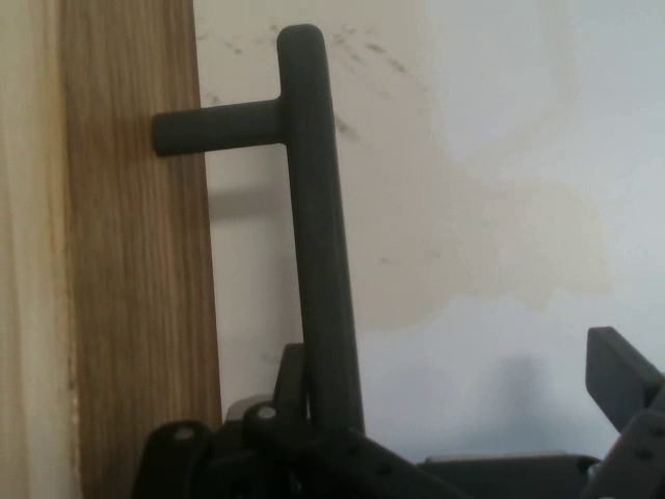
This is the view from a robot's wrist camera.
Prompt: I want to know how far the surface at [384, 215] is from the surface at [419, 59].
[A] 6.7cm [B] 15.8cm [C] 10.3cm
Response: [A]

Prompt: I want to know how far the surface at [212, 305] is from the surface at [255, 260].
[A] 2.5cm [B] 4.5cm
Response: [A]

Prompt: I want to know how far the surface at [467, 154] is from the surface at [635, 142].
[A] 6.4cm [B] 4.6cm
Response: [A]

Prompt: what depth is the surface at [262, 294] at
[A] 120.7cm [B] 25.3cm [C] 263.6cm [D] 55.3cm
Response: [B]

